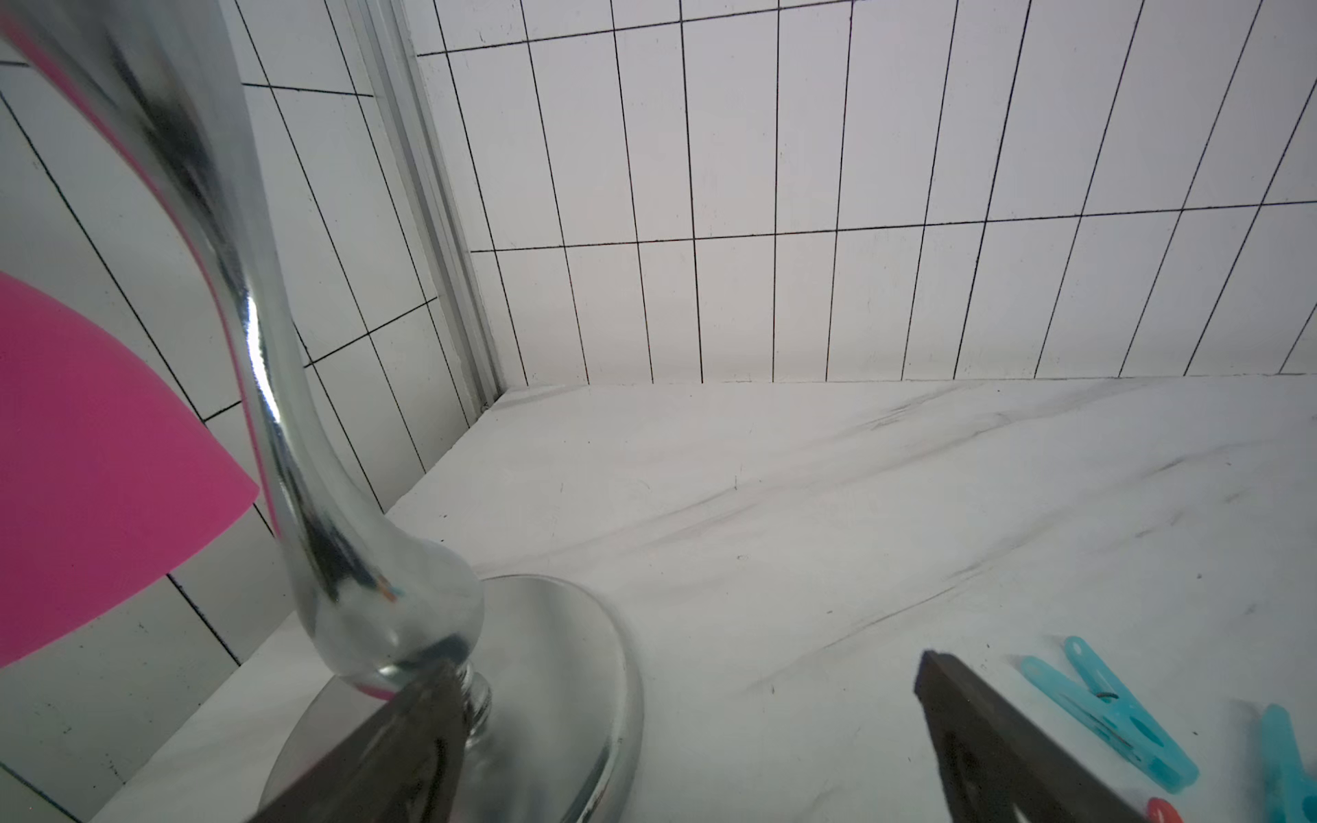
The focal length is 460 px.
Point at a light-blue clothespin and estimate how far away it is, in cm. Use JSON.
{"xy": [1104, 707], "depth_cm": 18.9}
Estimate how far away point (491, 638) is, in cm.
22.0
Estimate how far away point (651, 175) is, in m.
0.422
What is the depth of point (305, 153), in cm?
34.2
